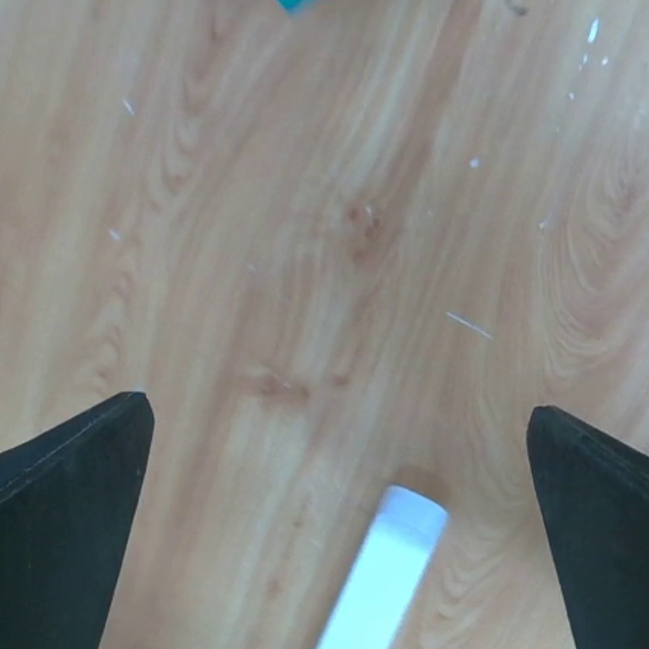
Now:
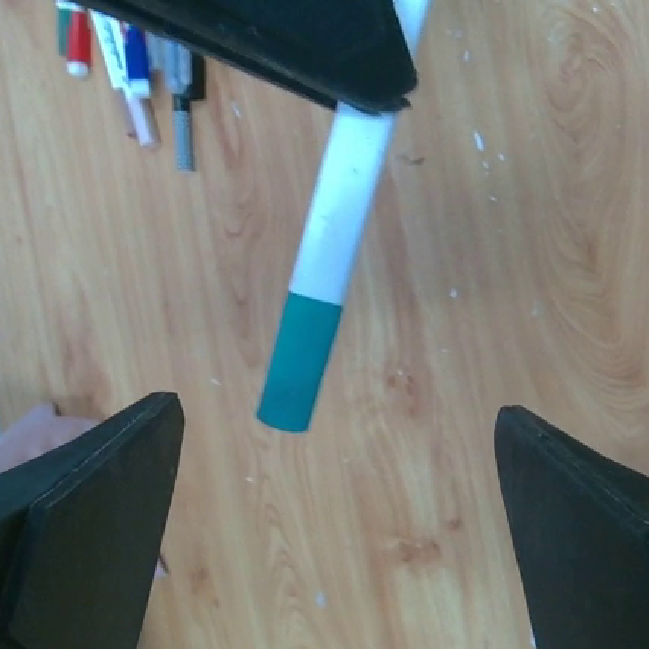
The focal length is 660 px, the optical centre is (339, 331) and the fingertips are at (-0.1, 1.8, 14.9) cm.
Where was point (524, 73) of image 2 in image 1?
out of view
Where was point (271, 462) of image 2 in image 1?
[155, 228]
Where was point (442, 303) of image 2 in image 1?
[456, 166]
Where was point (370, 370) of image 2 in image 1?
[336, 192]
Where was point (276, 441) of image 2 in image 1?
[174, 209]
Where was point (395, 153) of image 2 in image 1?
out of view
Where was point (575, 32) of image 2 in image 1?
out of view
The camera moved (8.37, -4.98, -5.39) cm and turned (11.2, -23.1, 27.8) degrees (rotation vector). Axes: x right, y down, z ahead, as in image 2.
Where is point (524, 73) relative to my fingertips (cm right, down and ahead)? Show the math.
Match in image 1: out of view, so can't triangulate
Depth by eye ≈ 28.0 cm
Right of the camera = (x - centre x) · depth / focal length = (524 - 339) · 28.0 / 660 = 7.8 cm
Down from the camera = (y - centre y) · depth / focal length = (73 - 331) · 28.0 / 660 = -10.9 cm
From the fingertips = (right, down, depth) - fingertips = (7.8, -10.9, 28.0) - (-0.1, 1.8, 14.9) = (7.9, -12.7, 13.1) cm
Would the fingertips close on that exact spot? no
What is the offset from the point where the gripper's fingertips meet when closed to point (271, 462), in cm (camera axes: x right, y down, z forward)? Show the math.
Match in image 1: (155, 228)
Lens distortion: small
Without the rotation = (155, 228) rotated by (-11.2, 23.1, -27.8) degrees = (422, 387)
Disparity in x = 422 - 271 = 151 px
Pixels from centre = 422 - 339 = 83 px
Depth = (focal length · move right - pixels from centre · move ahead) / disparity = (660 · 8.37 - 83 · (-5.39)) / 151 = (5524.2 - (-447.37)) / 151 = 5971.57 / 151 = 39.5 cm
Right of the camera = (x - centre x) · depth / focal length = (271 - 339) · 39.5 / 660 = -4.1 cm
Down from the camera = (y - centre y) · depth / focal length = (462 - 331) · 39.5 / 660 = 7.8 cm
From the fingertips = (right, down, depth) - fingertips = (-4.1, 7.8, 39.5) - (-0.1, 1.8, 14.9) = (-4.0, 6.0, 24.6) cm
Would the fingertips close on that exact spot? no
